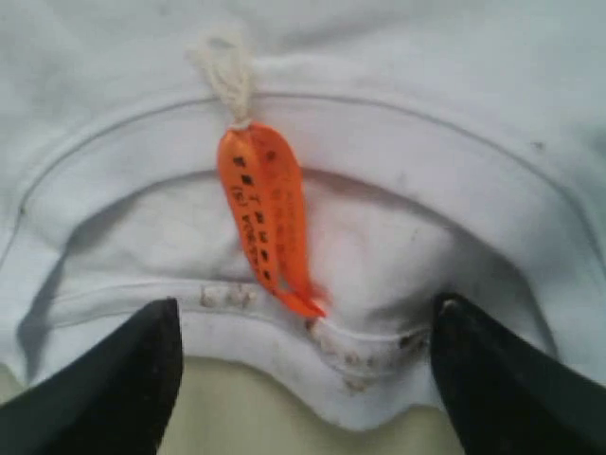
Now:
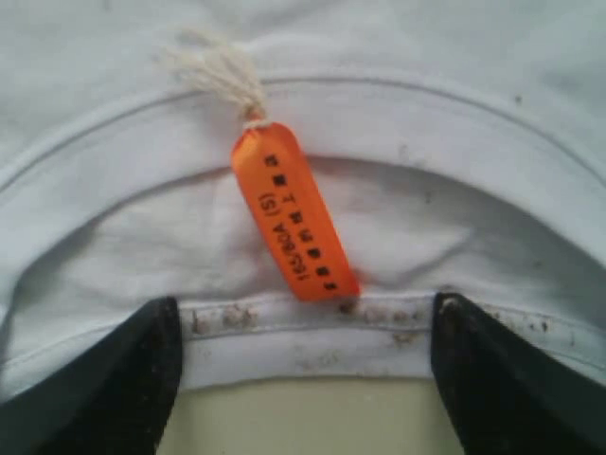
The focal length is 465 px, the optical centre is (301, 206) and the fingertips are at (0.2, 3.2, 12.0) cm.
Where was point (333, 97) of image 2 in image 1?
[341, 115]
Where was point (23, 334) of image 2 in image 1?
[70, 277]
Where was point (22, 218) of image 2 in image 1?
[80, 181]
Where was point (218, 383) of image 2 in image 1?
[220, 358]
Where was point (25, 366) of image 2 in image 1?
[68, 305]
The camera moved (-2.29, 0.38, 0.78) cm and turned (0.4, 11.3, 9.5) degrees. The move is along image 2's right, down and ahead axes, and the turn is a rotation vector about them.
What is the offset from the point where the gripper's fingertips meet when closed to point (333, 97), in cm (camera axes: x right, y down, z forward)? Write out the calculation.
In image 1: (341, 115)
Lens distortion: small
Without the rotation = (341, 115) rotated by (-0.4, -11.3, -9.5) degrees = (234, 120)
Disparity in x = 234 - 333 = -99 px
Pixels from centre = 234 - 301 = -67 px
Depth = (focal length × move right - pixels from centre × move ahead) / disparity = (465 × (-2.29) - (-67) × 0.78) / (-99) = (-1064.85 - (-52.26)) / (-99) = -1012.59 / (-99) = 10.2 cm
Right of the camera = (x - centre x) × depth / focal length = (333 - 301) × 10.2 / 465 = 0.7 cm
Down from the camera = (y - centre y) × depth / focal length = (97 - 206) × 10.2 / 465 = -2.4 cm
Offset = (right, down, depth) - fingertips = (0.7, -2.4, 10.2) - (0.2, 3.2, 12.0) = (0.5, -5.6, -1.8) cm
Between the fingers? no
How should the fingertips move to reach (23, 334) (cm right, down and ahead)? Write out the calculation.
In image 1: (70, 277)
Lens distortion: small
Without the rotation = (70, 277) rotated by (-0.4, -11.3, -9.5) degrees = (-40, 340)
Disparity in x = -40 - 23 = -63 px
Pixels from centre = -40 - 301 = -341 px
Depth = (focal length × move right - pixels from centre × move ahead) / disparity = (465 × (-2.29) - (-341) × 0.78) / (-63) = (-1064.85 - (-265.98)) / (-63) = -798.87 / (-63) = 12.7 cm
Right of the camera ≈ -7.5 cm
Down from the camera ≈ 3.4 cm
Offset = (right, down, depth) - fingertips = (-7.5, 3.4, 12.7) - (0.2, 3.2, 12.0) = (-7.7, 0.2, 0.7) cm
Between the fingers? no
